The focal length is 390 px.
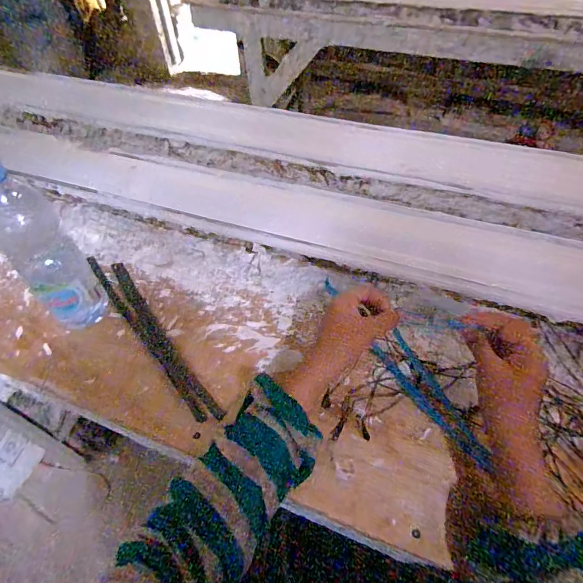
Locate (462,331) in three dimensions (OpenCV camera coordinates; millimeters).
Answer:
(210, 49, 489)

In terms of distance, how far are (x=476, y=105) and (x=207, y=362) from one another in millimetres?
1253

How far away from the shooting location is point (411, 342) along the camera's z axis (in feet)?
1.593

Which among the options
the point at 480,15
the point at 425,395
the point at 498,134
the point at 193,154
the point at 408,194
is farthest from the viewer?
the point at 498,134

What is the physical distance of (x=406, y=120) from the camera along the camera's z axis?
55.45 inches

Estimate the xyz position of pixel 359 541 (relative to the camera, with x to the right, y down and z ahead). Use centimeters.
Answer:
(6.2, 22.9, 36.7)

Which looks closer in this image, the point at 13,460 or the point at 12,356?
the point at 12,356

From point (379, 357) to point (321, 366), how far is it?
0.070 m

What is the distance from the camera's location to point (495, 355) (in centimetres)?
46.6

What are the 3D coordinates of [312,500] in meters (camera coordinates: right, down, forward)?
(0.020, 0.199, 0.380)

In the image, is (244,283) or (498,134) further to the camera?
(498,134)

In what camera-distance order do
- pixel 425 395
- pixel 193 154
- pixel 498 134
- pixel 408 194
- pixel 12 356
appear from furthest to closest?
pixel 498 134, pixel 193 154, pixel 408 194, pixel 12 356, pixel 425 395

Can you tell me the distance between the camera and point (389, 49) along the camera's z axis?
1281 millimetres

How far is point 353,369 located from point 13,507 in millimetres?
1283

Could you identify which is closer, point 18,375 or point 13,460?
point 18,375

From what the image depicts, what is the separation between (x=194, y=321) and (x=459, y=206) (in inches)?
17.09

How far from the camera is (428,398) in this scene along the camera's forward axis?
442mm

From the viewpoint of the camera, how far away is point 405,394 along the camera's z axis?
44.5cm

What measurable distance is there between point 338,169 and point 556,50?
3.273 ft

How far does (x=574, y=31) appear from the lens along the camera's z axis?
1.104 m

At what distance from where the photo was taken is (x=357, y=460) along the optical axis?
40.6 centimetres

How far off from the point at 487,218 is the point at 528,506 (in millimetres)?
397

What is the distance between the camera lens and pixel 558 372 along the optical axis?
45.7 centimetres
